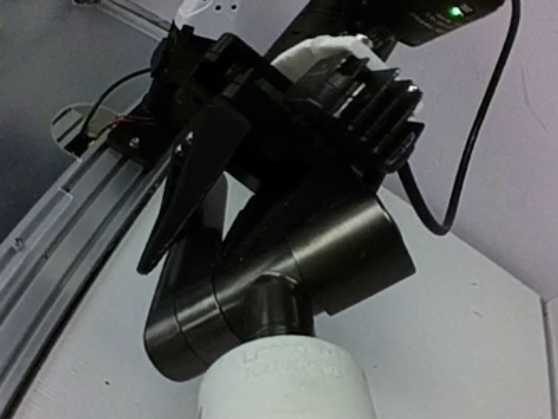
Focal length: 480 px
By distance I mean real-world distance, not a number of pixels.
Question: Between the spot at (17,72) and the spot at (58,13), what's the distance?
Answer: approximately 17.6 centimetres

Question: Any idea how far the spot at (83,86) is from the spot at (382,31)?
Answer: approximately 49.5 centimetres

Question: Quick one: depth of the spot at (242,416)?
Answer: approximately 7.8 centimetres

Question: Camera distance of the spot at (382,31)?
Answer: approximately 22.1 centimetres

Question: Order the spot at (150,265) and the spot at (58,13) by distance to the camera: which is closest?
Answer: the spot at (150,265)

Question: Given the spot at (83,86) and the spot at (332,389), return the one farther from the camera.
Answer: the spot at (83,86)

